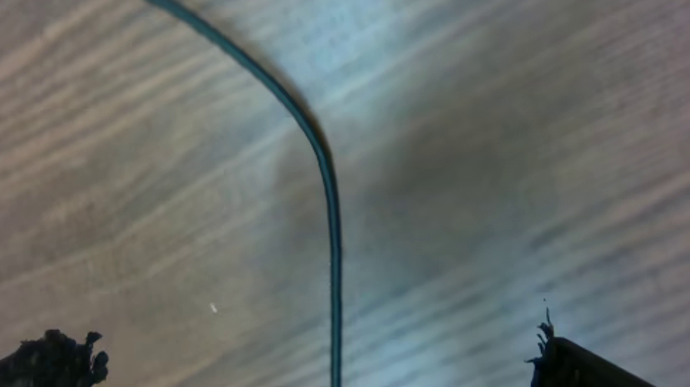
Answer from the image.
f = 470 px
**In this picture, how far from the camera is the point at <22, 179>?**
Around 20.7 cm

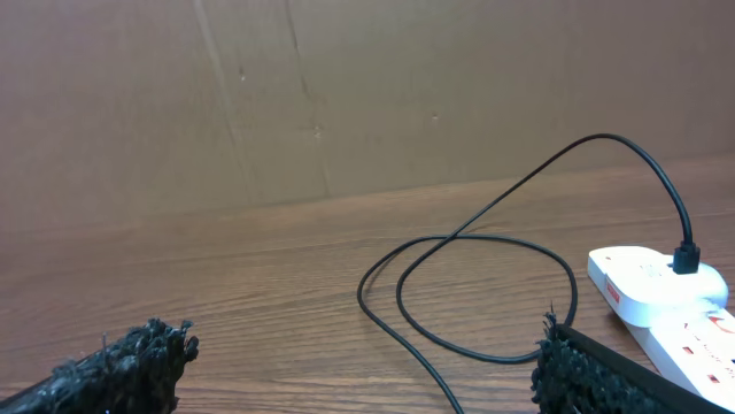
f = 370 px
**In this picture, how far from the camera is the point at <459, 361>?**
Around 30.7 cm

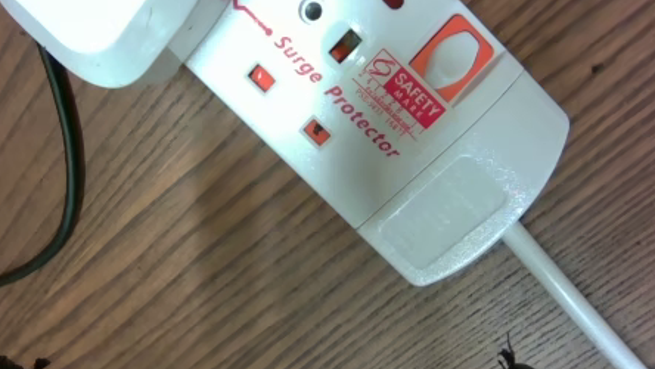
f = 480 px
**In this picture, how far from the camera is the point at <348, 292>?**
Around 18.0 cm

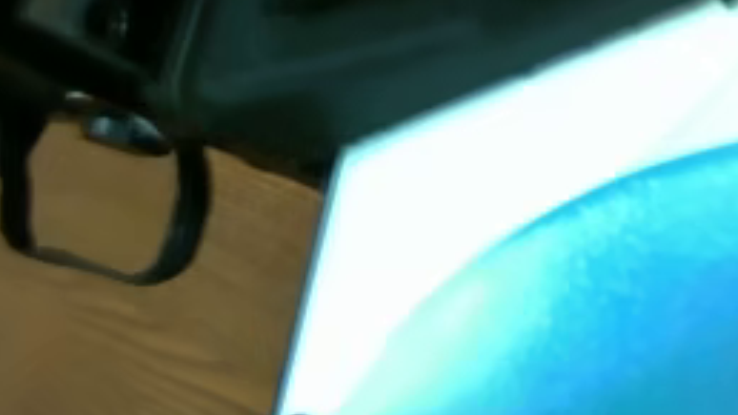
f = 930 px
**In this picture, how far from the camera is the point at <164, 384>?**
Around 49.8 cm

